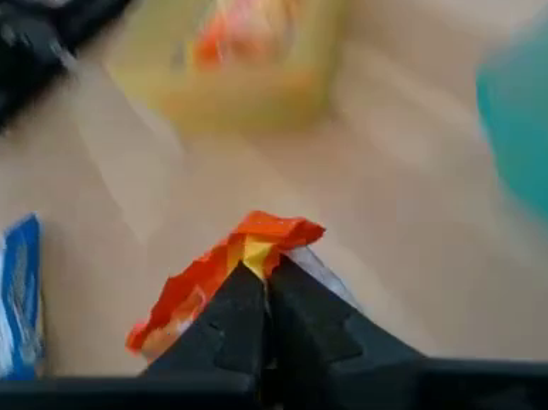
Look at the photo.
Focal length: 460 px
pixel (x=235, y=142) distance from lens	31 centimeters.
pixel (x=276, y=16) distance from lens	28 centimeters.
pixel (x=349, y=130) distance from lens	28 centimeters.
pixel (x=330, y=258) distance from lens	24 centimeters.
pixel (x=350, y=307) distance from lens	8 centimeters.
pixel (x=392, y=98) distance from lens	28 centimeters.
